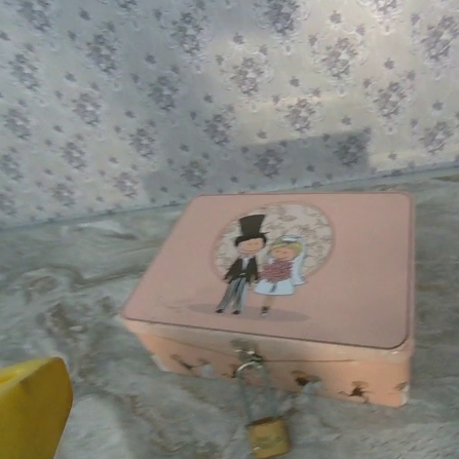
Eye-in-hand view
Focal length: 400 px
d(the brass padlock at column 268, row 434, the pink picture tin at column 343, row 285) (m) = 0.129
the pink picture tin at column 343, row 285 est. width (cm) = 24.2
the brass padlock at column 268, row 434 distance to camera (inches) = 12.1
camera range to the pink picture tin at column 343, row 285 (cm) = 31.8
